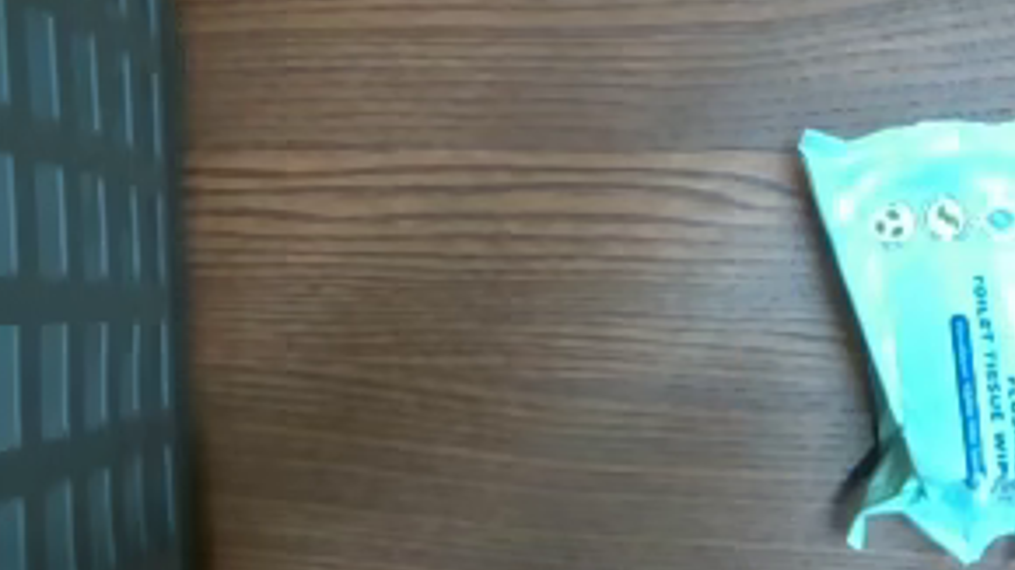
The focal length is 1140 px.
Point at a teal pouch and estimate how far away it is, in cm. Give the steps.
Pixel: (950, 201)
Edges: (952, 125), (981, 554)
Span in the image = √((981 − 952)² + (554 − 125)²) = 430 px
Actual span ≈ 12.1 cm
Depth = focal length × actual span / span in the image = 1140 × 12.1 / 430 = 32.1 cm
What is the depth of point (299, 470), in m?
0.371
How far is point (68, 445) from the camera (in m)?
0.266
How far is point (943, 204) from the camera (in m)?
0.320
